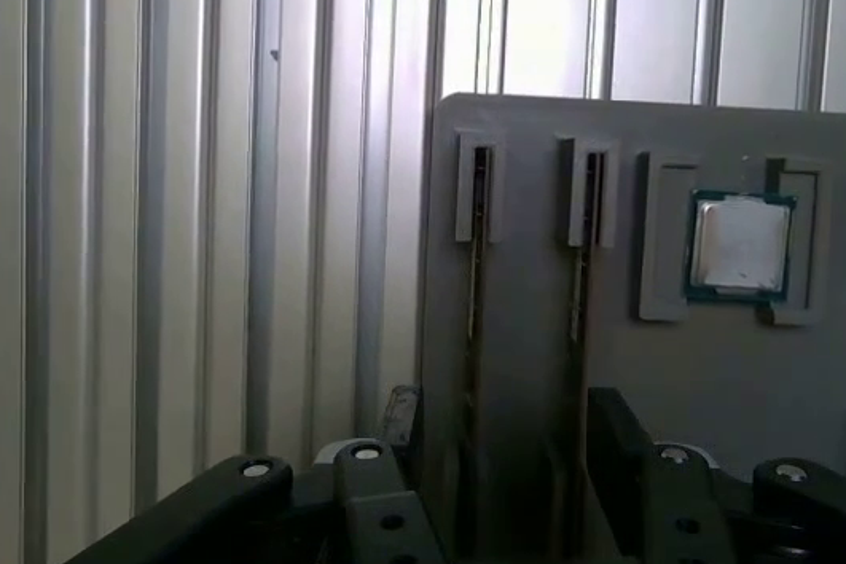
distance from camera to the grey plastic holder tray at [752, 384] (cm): 22.6
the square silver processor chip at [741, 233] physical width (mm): 32
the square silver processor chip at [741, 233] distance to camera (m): 0.210
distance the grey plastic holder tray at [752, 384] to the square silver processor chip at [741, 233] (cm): 5.9
